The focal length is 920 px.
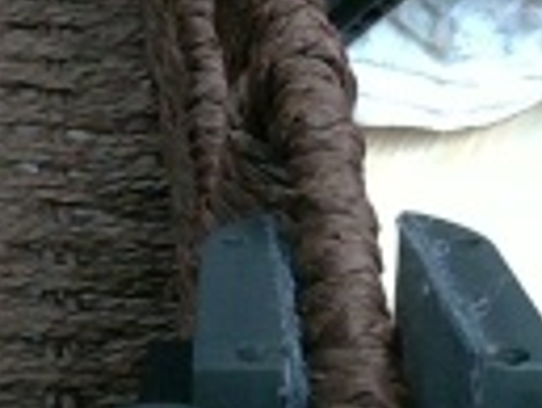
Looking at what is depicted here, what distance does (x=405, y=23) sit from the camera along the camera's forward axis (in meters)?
0.237

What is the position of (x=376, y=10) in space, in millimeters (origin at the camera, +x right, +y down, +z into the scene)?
(25, -46, 222)

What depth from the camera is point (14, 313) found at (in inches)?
8.08

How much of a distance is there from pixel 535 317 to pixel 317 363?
0.022m

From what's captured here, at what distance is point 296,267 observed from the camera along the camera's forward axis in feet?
0.330

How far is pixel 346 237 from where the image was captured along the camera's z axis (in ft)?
0.321

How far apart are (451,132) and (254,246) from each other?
0.175 m

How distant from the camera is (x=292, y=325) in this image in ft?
0.291

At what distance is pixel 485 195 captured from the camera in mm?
256

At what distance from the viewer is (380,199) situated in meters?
0.249

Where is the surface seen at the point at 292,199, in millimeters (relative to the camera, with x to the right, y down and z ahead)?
(2, 0, 109)

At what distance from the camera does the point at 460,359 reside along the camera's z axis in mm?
78

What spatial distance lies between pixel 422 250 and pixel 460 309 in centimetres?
1.3

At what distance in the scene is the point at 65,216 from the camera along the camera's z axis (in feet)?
0.721

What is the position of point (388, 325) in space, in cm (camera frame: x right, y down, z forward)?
(1.2, 1.3, 9.4)
